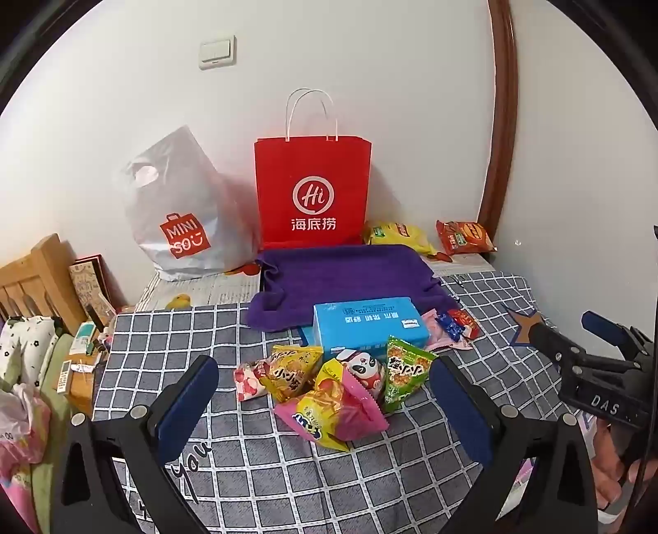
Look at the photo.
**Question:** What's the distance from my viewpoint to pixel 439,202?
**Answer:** About 674 millimetres

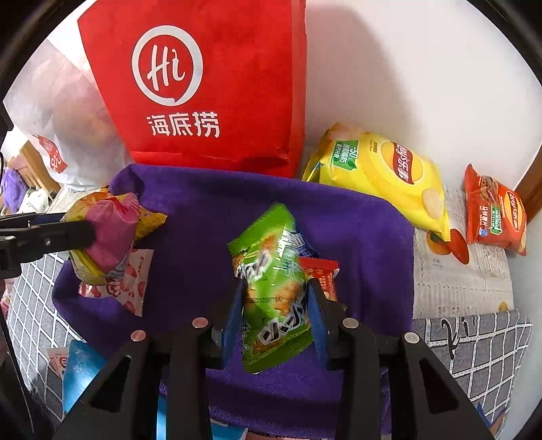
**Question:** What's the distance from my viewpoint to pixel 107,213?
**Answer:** About 107 millimetres

